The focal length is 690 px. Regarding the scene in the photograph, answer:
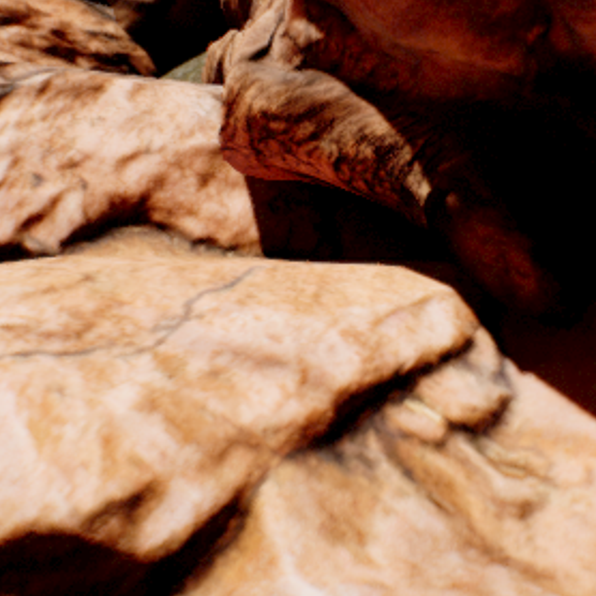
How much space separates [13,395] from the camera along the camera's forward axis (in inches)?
300

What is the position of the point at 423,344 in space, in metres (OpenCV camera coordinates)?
(1.40, 0.45, 7.66)

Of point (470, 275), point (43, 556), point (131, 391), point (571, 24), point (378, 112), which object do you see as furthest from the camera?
point (378, 112)

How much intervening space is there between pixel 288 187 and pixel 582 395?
643cm

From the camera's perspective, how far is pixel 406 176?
8169mm

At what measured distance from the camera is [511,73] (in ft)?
22.9

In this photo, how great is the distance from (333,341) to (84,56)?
1474 centimetres

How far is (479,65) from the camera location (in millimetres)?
7212

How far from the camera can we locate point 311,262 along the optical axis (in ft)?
32.7

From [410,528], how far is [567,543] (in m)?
1.32

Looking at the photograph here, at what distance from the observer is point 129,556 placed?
21.8 ft

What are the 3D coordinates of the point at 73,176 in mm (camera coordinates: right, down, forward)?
(-3918, -2248, 12623)

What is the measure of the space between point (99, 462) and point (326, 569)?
7.50ft

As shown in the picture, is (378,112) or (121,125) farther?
(121,125)

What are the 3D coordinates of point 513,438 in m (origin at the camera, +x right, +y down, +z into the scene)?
(2.13, 1.31, 6.93)

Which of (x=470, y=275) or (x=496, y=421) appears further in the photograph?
(x=470, y=275)

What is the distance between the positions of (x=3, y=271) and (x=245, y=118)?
4.49 meters

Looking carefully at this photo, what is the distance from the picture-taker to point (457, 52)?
23.3 ft

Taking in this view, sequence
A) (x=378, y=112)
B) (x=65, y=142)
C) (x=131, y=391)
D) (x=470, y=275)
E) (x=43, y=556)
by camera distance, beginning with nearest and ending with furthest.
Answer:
1. (x=43, y=556)
2. (x=131, y=391)
3. (x=470, y=275)
4. (x=378, y=112)
5. (x=65, y=142)

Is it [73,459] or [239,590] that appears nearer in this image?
[239,590]

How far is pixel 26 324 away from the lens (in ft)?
28.6

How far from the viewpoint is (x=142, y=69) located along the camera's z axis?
20312mm

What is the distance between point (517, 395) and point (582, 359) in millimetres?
759
